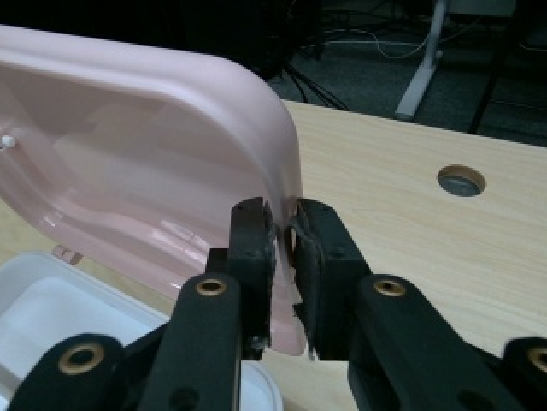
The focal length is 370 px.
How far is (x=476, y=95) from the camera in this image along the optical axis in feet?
5.064

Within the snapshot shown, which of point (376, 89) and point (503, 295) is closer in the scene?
point (503, 295)

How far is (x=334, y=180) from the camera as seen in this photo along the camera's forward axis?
17.61 inches

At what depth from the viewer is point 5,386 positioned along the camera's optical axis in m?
0.216

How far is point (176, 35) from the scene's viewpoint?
1512 millimetres

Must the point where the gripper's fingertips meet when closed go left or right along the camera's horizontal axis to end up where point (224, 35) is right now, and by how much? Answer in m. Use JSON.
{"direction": "left", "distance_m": 0.206}

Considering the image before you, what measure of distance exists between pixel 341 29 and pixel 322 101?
0.630m

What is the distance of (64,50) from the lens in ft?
0.316

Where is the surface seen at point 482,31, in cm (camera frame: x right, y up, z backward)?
(99.7, 83.1, -183.9)

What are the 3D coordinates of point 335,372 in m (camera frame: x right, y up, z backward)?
(0.050, -0.136, -0.308)

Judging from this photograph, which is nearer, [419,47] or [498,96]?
[498,96]

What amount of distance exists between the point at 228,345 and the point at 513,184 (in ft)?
1.494

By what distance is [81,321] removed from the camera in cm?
24.4

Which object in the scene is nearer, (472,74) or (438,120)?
(438,120)

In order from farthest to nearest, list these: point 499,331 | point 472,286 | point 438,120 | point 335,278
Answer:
1. point 438,120
2. point 472,286
3. point 499,331
4. point 335,278

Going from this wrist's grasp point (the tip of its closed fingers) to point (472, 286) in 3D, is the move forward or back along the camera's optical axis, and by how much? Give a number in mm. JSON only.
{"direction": "forward", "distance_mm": 234}

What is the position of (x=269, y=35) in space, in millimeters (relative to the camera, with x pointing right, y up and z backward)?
(-22, 764, -1667)

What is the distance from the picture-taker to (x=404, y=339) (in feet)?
0.191

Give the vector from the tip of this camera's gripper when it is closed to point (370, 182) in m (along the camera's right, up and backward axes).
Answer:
(0.111, 0.033, -0.328)

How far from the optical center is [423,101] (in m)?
1.553

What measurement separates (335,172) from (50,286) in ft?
1.064

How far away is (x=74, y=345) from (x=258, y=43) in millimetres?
1657

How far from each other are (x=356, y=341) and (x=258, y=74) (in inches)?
69.24

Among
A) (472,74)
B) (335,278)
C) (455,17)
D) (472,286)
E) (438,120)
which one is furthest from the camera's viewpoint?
(455,17)

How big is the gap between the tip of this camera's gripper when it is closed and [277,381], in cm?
23.8

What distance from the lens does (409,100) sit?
1511mm

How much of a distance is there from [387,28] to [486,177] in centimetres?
180.3
